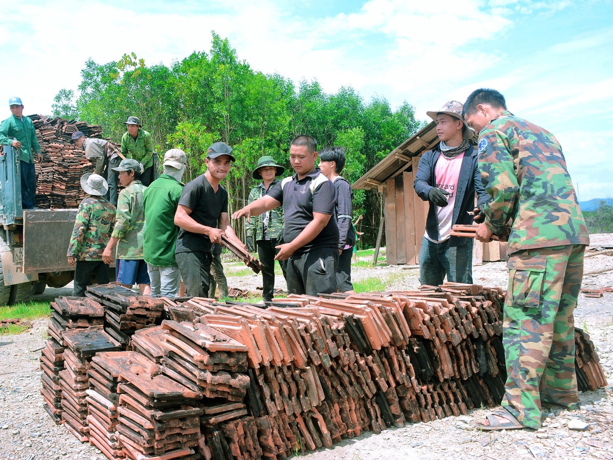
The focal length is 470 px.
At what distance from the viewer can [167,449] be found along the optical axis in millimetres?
2424

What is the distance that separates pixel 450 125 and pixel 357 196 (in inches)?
817

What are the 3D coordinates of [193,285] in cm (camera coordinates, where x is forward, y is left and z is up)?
(454, 109, -54)

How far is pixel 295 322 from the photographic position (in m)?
2.88

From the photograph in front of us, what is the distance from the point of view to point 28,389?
14.0 feet

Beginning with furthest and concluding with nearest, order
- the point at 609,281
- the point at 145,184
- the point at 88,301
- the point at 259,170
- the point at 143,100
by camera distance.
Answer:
the point at 143,100 > the point at 609,281 > the point at 145,184 > the point at 259,170 > the point at 88,301

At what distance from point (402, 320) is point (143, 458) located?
1783 millimetres

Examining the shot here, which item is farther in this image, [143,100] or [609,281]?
[143,100]

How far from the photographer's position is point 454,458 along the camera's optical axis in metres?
2.71

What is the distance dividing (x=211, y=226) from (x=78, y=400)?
206 cm

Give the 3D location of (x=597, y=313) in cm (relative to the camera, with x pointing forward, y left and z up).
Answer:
(671, -406, -117)

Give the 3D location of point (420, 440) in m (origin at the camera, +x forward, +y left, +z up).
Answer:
(2.98, -0.71, -1.32)

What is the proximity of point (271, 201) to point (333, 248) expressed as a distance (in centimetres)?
82

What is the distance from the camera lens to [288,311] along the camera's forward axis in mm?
3211

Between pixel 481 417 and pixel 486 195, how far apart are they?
184 centimetres

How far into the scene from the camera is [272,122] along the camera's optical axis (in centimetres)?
2373

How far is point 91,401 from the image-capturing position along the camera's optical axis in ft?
9.87

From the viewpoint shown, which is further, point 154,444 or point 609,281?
point 609,281

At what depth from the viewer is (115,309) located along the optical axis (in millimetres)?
3760

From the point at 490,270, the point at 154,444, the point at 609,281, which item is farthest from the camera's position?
the point at 490,270

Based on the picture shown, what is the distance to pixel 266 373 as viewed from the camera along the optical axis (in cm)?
276

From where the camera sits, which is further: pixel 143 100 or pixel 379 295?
pixel 143 100

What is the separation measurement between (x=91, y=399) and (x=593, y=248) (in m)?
15.0
